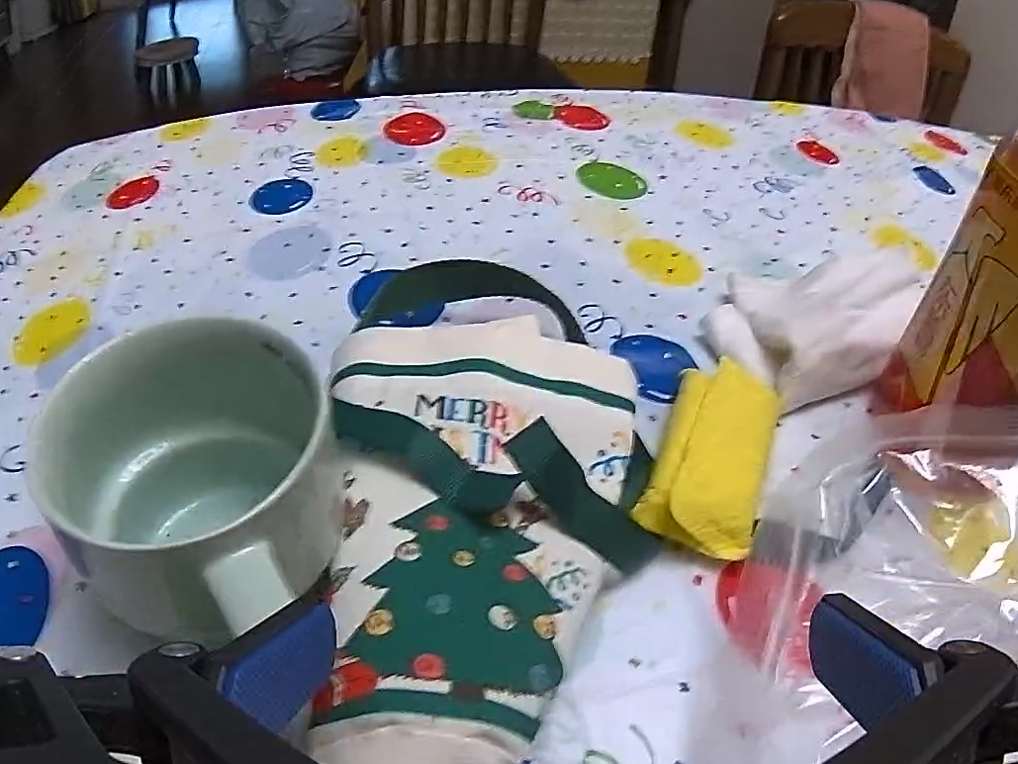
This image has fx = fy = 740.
The yellow cloth at (704, 491) — how wide is it in reality? Approx. 37 mm.
Distance from camera: which is greater, the mug at (182, 468) or the white cloth at (819, 334)? The white cloth.
Need depth of the yellow cloth at (704, 491) from the camera. Approx. 238 mm.
